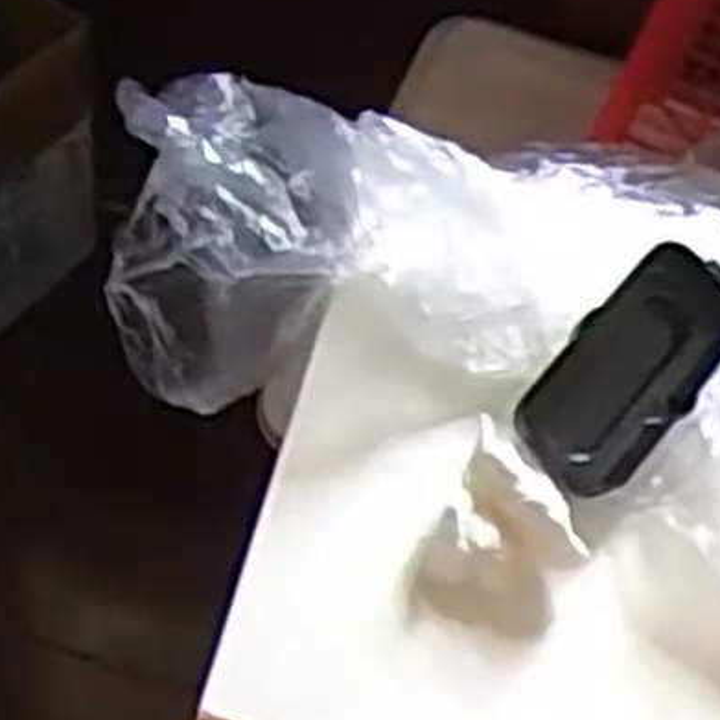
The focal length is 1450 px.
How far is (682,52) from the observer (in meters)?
1.193

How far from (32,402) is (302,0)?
493 millimetres

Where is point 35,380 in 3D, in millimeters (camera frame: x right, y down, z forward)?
(-305, 19, 1348)

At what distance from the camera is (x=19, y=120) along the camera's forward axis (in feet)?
3.968

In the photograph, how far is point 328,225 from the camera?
606 millimetres

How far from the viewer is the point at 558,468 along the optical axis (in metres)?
0.581

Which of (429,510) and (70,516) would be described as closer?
(429,510)

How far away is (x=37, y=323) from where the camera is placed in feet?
4.471

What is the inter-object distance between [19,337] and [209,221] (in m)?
0.827

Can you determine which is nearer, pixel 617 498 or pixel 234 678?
pixel 234 678

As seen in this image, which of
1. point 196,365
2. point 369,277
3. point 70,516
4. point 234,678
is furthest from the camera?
point 70,516

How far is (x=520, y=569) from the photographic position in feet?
1.825

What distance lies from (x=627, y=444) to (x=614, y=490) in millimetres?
22

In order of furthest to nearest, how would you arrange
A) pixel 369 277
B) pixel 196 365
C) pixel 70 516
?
1. pixel 70 516
2. pixel 196 365
3. pixel 369 277

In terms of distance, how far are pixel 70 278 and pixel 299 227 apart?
2.695 ft

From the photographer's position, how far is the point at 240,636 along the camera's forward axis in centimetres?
53.1

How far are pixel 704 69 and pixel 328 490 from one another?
2.460 ft

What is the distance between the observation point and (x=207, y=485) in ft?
4.387

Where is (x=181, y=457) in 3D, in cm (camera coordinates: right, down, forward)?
(-16.5, 9.0, 133.3)

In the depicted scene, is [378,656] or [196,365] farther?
[196,365]

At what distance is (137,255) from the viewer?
1.861ft

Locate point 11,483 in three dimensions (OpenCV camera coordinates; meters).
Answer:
(-0.327, 0.116, 1.340)

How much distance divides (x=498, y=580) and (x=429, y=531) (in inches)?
1.25
